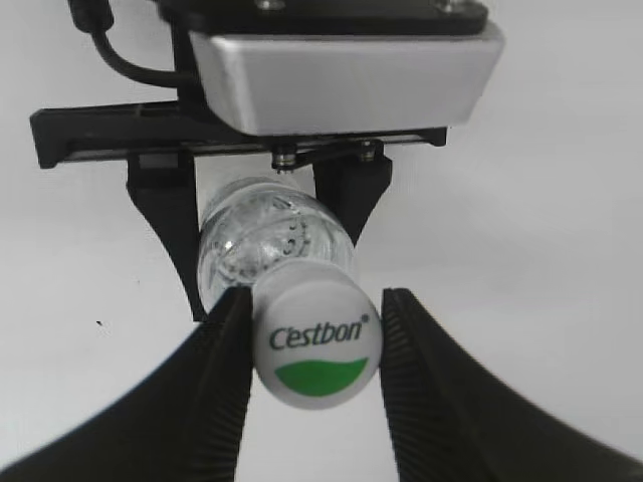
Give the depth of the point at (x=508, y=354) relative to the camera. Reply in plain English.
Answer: Maybe 32.7 cm.
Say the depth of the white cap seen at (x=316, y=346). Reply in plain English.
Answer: Close to 11.0 cm.
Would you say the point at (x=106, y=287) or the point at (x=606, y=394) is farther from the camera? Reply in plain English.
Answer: I think the point at (x=606, y=394).
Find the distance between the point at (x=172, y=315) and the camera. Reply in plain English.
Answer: 28.9 cm from the camera.
